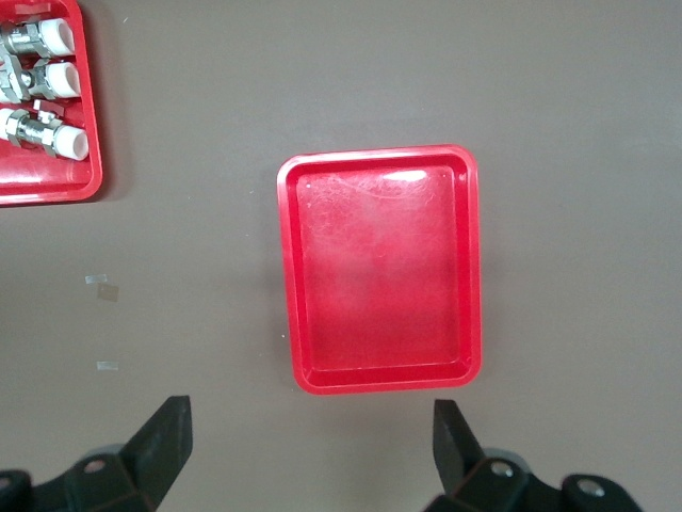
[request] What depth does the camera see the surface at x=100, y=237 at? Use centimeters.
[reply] Roughly 58.6 cm from the viewpoint.
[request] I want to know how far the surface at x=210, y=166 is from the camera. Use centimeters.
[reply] About 57.0 cm from the camera.
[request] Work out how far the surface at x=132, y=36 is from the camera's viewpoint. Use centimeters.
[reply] 54.7 cm, roughly.
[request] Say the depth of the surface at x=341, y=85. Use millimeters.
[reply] The surface at x=341, y=85 sits about 552 mm away.
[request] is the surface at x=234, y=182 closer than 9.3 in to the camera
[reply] Nope
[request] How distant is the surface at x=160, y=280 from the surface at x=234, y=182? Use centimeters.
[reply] That's roughly 17.8 cm.
